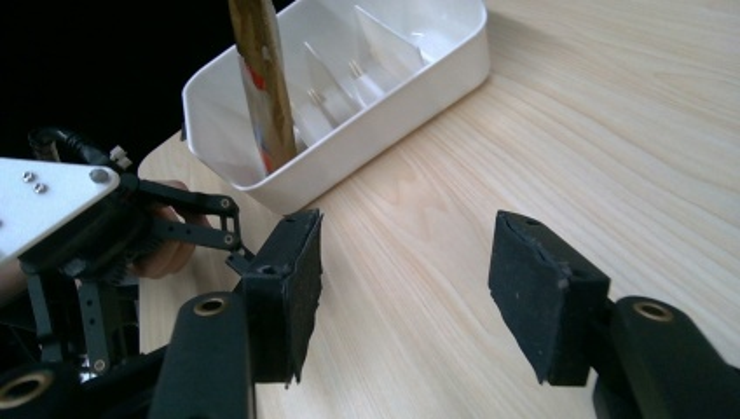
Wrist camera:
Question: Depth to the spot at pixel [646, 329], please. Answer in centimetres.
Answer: 6.0 cm

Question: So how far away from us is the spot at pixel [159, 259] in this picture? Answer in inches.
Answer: 10.1 in

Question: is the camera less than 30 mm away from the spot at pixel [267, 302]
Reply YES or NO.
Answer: NO

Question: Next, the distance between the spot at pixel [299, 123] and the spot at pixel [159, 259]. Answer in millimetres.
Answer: 184 mm

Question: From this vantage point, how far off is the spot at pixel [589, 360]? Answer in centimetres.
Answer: 7.0 cm

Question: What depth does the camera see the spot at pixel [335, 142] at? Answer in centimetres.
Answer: 27.3 cm

